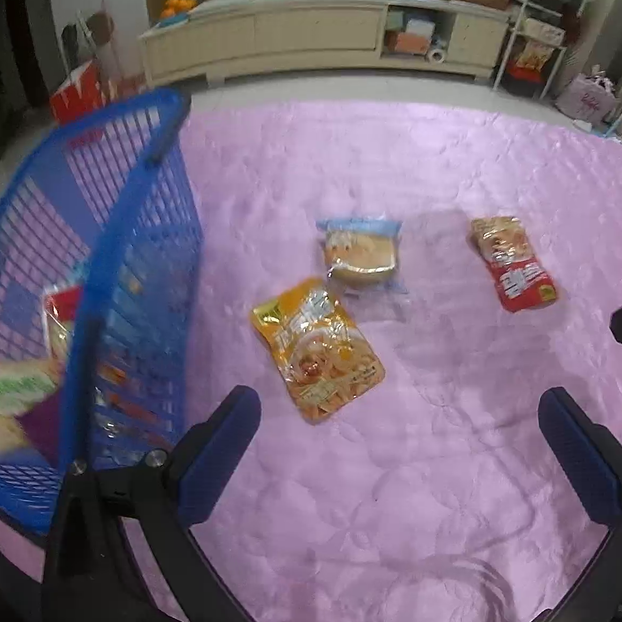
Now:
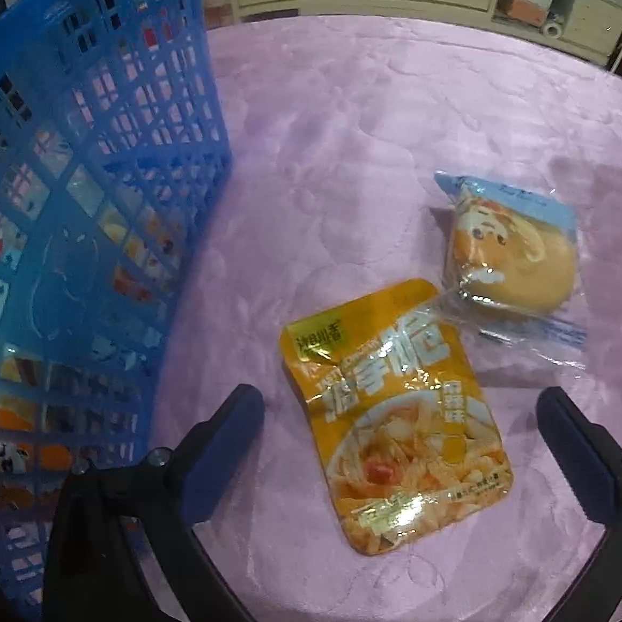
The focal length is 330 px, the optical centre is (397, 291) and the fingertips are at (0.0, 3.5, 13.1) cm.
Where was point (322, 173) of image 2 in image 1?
[256, 232]
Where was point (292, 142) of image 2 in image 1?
[235, 216]
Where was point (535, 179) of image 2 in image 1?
[381, 207]
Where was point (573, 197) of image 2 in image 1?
[407, 213]
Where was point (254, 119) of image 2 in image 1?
[208, 203]
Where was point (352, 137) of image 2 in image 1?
[268, 206]
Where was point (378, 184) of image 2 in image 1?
[288, 232]
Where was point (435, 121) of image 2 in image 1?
[316, 186]
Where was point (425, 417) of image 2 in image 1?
[327, 339]
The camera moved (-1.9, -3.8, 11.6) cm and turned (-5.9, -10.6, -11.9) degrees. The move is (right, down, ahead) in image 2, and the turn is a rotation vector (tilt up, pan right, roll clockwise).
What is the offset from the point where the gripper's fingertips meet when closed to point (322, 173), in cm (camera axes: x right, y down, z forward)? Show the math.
Same point in image 1: (256, 232)
Lens distortion: too large to triangulate
Depth ~ 14.6 cm
Right of the camera ~ -3.6 cm
Down from the camera ~ -5.5 cm
Offset = (right, down, depth) - fingertips = (-3.6, -5.5, 14.6) - (0.0, 3.5, 13.1) = (-3.6, -9.0, 1.5) cm
Between the fingers? no
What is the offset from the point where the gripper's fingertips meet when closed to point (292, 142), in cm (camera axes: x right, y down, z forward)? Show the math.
Same point in image 1: (235, 216)
Lens distortion: too large to triangulate
Depth ~ 15.3 cm
Right of the camera ~ -5.5 cm
Down from the camera ~ -7.7 cm
Offset = (right, down, depth) - fingertips = (-5.5, -7.7, 15.3) - (0.0, 3.5, 13.1) = (-5.5, -11.2, 2.2) cm
Between the fingers? no
